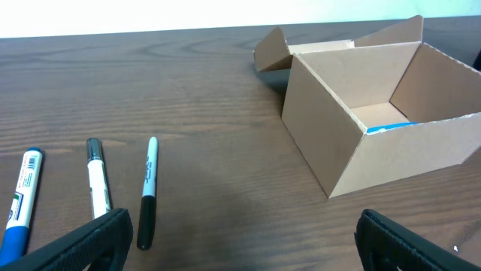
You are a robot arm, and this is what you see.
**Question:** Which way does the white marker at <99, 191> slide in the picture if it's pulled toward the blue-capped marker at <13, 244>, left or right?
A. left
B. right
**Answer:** A. left

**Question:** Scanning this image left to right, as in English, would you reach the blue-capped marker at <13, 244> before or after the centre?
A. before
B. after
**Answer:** A. before

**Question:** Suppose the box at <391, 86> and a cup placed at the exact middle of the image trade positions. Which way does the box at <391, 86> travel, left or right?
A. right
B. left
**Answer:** B. left

